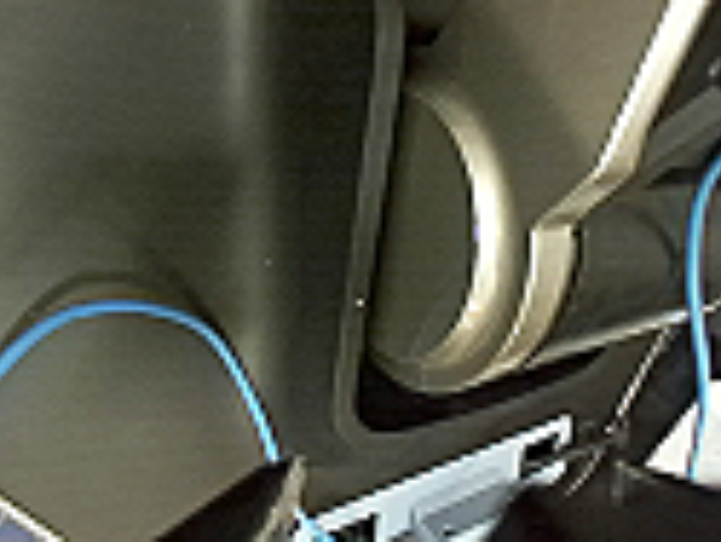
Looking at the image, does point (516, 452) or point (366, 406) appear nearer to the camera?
point (366, 406)

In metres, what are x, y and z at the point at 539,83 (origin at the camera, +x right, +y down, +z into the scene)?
(0.051, -0.053, 0.149)

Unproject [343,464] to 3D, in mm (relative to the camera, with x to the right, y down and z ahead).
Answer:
(-9, 103, 271)

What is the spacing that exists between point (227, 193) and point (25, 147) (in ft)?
0.22

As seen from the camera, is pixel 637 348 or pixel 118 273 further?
pixel 637 348

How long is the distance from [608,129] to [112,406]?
0.19m

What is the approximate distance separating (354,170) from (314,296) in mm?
55

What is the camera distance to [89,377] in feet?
0.62

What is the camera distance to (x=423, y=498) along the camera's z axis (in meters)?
0.32

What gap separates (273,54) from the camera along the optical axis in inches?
7.48

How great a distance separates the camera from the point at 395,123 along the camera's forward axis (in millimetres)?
186

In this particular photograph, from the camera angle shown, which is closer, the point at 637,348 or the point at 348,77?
the point at 348,77

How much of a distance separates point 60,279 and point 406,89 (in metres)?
0.14

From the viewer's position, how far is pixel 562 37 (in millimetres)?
143

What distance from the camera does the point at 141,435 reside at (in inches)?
8.18

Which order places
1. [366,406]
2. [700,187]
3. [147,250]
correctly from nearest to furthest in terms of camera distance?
1. [700,187]
2. [147,250]
3. [366,406]

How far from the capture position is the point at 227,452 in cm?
23.5

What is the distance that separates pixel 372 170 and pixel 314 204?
29 mm

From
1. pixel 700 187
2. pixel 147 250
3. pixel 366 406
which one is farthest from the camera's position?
pixel 366 406

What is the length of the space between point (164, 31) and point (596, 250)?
16.1 cm

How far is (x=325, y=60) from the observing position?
181mm

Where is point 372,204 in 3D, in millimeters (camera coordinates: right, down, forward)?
(4, -24, 189)

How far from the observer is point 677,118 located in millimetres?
130
